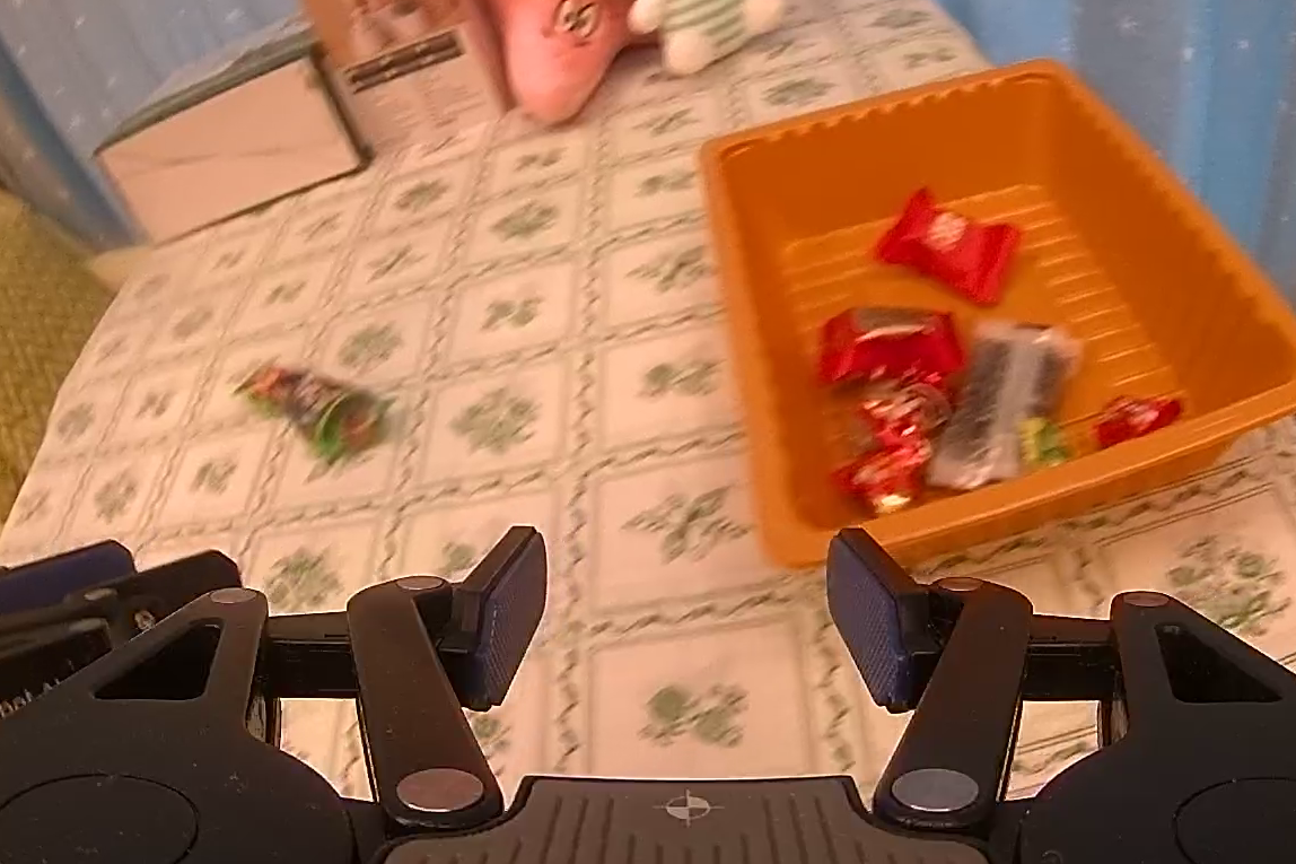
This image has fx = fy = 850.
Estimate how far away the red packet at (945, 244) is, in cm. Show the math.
Actual size ≈ 6.3 cm
Edges: (893, 222), (1008, 271)
Apparent size = √((1008 - 893)² + (271 - 222)²) = 125 px
Distance from the camera = focal length · actual size / apparent size = 850 · 6.3 / 125 = 42.8 cm
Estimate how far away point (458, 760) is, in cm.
6.1
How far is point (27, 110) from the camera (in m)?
1.167
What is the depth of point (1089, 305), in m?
0.376
